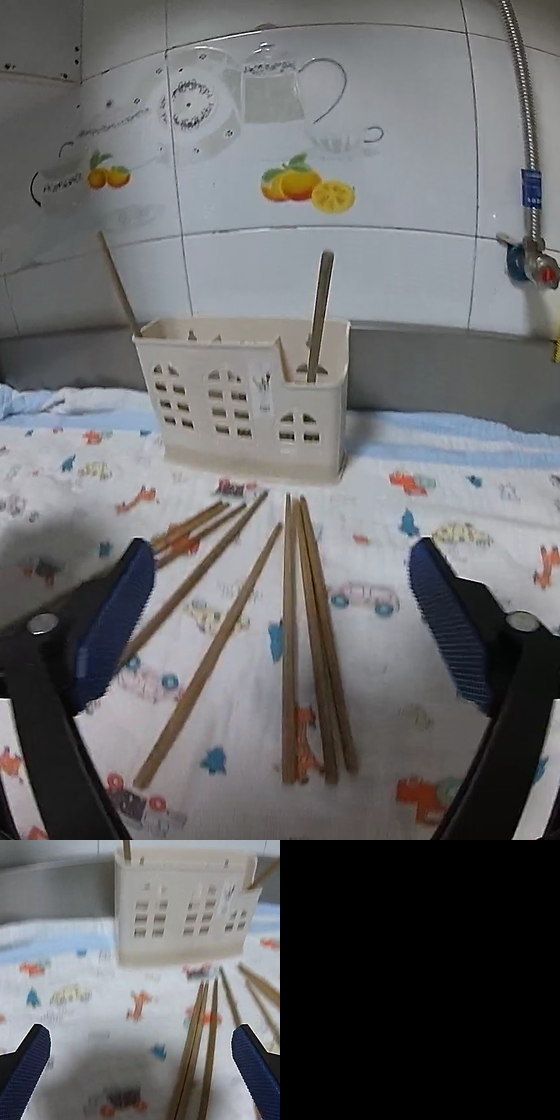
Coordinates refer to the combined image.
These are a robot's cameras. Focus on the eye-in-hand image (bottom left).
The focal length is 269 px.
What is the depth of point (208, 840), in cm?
42.7
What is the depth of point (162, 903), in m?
0.301
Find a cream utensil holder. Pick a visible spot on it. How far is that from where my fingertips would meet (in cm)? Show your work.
Where the fingertips would meet: pixel (140, 1025), depth ≈ 13.1 cm
Cream utensil holder: pixel (183, 916), depth ≈ 31.7 cm
Forward = object depth - fingertip depth = 31.7 - 13.1 = 18.6 cm
Right of the fingertips ≈ 5.1 cm
Down from the fingertips ≈ -8.1 cm
Total distance = sqrt(forward^2 + right^2 + down^2) = sqrt(18.6^2 + 5.1^2 + (-8.1)^2) = 20.9 cm
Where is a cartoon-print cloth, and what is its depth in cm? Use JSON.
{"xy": [8, 1000], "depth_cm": 29.0}
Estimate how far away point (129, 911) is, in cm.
30.3
